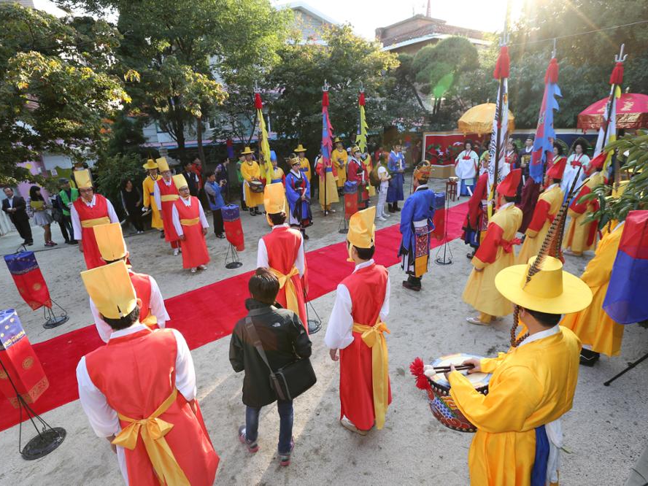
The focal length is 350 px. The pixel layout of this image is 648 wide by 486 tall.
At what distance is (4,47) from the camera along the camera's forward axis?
5.36m

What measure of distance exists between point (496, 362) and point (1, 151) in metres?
7.34

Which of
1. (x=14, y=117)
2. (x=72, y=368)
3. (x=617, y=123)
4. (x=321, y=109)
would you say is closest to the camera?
(x=72, y=368)

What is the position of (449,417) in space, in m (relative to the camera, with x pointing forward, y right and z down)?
(2.12, 0.75, 1.04)

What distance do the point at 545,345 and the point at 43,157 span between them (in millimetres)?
19491

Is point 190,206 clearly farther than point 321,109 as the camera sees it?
No

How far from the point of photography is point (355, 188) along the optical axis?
8986mm

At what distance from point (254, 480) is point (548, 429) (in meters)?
2.17

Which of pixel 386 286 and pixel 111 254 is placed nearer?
pixel 386 286

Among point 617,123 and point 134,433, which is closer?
point 134,433

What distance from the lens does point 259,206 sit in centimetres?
1226

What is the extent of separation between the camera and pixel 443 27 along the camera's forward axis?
27345 millimetres

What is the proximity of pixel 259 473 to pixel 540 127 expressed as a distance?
5.58m

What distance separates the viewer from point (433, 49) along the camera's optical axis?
16.6m

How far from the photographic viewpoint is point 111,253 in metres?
3.92

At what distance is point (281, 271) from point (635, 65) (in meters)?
14.1

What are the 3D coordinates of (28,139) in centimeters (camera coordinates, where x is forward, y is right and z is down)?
(591, -493, -174)

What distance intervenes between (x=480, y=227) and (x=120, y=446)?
5.70 m

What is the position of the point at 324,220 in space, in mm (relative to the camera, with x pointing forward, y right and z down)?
(10320, 15, -668)

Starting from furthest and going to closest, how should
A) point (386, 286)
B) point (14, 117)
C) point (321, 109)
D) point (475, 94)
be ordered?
point (475, 94) → point (321, 109) → point (14, 117) → point (386, 286)

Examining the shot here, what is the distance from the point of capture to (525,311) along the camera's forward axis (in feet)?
6.22

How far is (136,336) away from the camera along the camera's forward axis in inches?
80.6

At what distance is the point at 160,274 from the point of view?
710cm
